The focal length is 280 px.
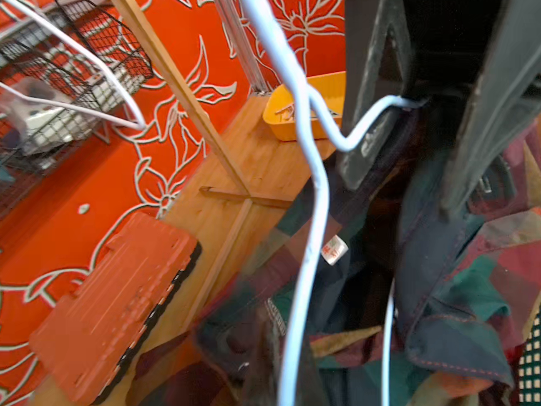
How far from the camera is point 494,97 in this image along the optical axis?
0.255 ft

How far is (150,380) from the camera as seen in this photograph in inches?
11.62

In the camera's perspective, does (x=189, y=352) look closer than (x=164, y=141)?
Yes

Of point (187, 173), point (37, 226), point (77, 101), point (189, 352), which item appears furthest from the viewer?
point (187, 173)

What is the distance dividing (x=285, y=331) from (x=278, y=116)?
1.900ft

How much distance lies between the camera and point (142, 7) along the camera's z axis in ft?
1.92

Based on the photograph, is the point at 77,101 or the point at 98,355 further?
the point at 98,355

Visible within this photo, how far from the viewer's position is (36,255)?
1.724ft

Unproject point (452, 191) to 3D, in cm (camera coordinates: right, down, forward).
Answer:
(5.8, -0.4, 8.6)

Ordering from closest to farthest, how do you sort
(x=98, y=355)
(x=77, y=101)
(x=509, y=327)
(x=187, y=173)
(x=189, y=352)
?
(x=509, y=327), (x=189, y=352), (x=77, y=101), (x=98, y=355), (x=187, y=173)

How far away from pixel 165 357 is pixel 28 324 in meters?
0.39

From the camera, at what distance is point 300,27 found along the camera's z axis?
717 millimetres

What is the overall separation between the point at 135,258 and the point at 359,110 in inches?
21.37

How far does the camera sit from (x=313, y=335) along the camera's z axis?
217 mm

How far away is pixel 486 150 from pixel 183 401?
0.28m

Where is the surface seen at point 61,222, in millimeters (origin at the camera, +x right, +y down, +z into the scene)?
(-382, 30, 546)

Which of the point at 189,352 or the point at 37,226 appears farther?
the point at 37,226

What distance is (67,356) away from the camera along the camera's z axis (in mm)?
478

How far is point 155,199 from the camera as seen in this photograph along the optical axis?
0.69 metres

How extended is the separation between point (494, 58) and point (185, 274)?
0.54m

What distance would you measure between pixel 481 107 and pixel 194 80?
0.76 metres

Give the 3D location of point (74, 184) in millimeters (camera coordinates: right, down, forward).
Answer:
(-367, -36, 552)

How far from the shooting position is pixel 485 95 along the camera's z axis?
79 millimetres
